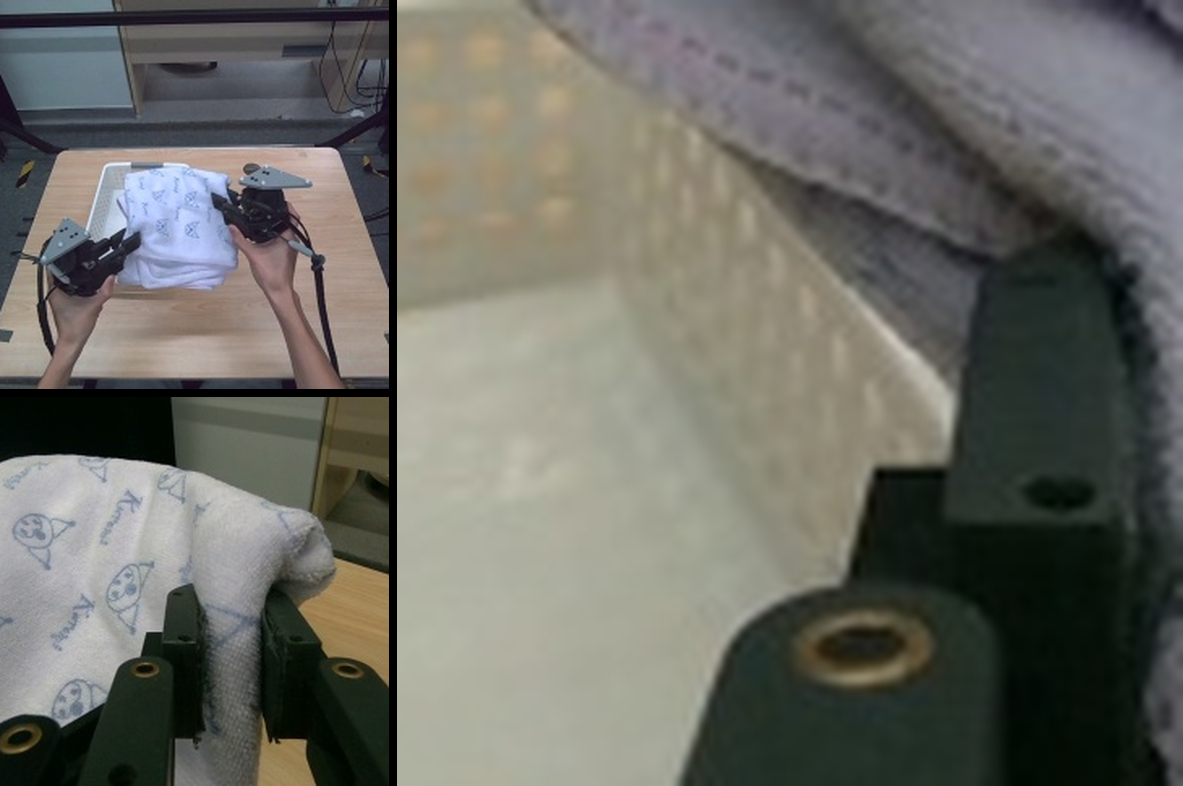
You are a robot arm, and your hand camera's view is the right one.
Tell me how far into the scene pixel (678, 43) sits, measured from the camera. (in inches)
4.6in

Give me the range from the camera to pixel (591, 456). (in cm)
40.1cm

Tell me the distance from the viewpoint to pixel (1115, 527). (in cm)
7.6cm

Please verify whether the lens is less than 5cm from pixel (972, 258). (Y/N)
N

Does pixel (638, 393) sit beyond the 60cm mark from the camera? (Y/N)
N

